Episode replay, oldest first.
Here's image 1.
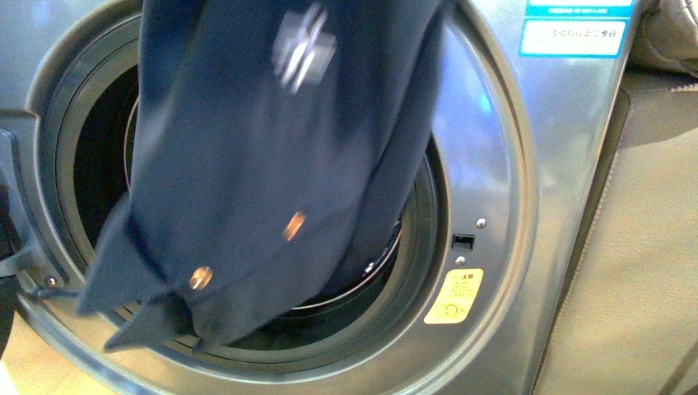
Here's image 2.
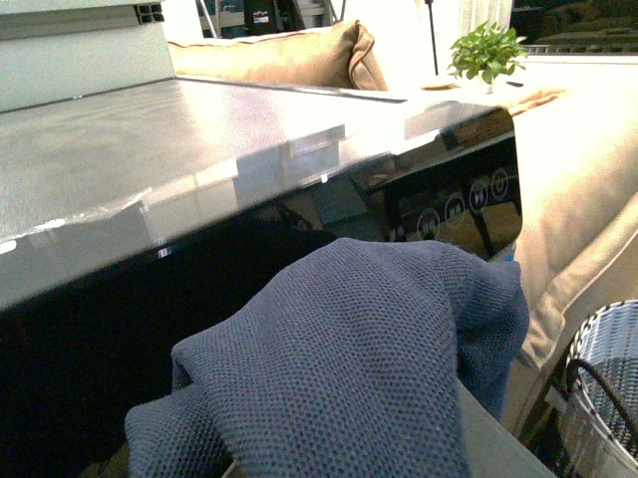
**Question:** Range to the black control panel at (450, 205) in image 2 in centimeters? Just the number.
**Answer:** 21.8

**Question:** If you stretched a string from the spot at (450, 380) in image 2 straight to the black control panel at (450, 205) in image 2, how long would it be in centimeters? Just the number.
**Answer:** 17.0

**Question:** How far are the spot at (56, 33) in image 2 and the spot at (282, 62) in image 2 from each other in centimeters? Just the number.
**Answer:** 32.9

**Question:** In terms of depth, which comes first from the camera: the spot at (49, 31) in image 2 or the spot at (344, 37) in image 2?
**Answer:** spot at (49, 31) in image 2

